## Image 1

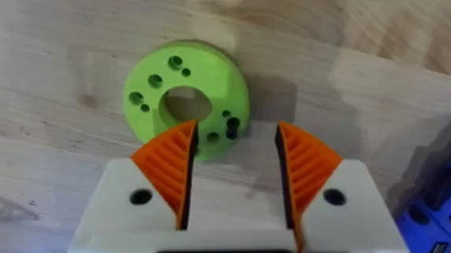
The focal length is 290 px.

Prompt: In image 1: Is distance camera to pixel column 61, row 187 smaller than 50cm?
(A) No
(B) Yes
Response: (B)

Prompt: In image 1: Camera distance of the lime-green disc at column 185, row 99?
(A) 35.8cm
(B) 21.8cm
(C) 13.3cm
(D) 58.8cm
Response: (B)

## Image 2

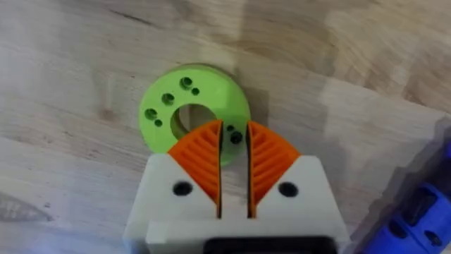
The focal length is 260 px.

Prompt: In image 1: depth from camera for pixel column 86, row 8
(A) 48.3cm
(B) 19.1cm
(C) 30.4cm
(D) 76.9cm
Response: (B)

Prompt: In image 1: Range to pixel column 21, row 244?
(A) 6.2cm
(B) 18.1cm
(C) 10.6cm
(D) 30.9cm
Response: (D)

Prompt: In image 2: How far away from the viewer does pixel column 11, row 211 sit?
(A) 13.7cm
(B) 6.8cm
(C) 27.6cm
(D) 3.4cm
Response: (C)

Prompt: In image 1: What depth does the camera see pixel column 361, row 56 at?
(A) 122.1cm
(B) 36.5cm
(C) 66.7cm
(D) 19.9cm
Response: (D)

